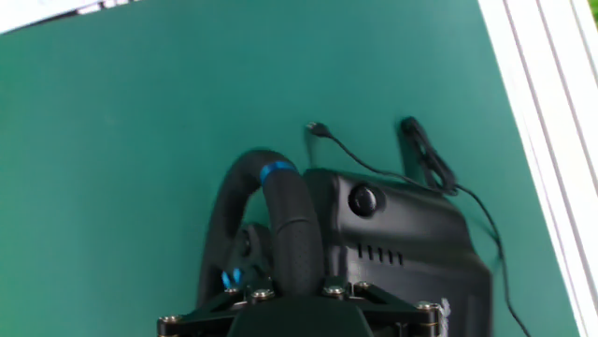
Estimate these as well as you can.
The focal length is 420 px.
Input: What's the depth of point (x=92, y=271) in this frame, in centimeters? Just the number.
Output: 53.3
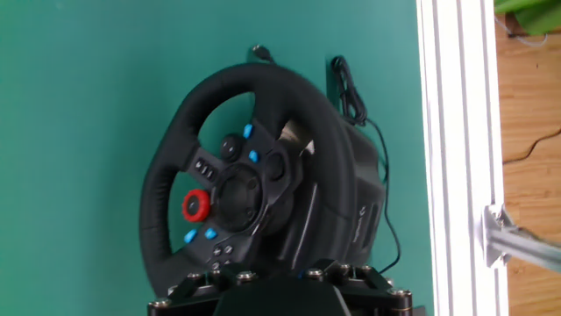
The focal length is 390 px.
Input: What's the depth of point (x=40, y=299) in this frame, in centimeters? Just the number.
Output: 54.3
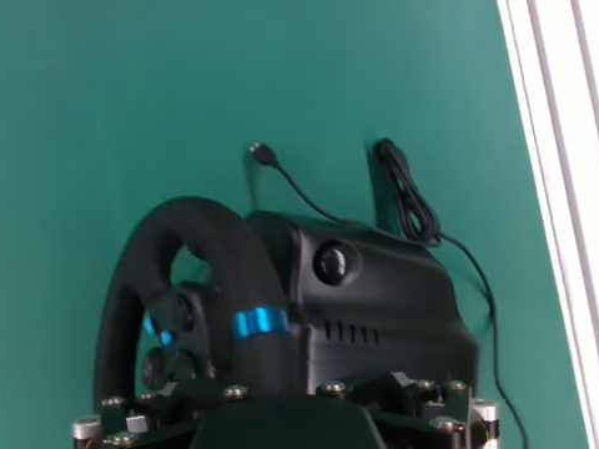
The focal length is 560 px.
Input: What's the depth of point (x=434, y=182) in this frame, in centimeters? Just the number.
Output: 53.2
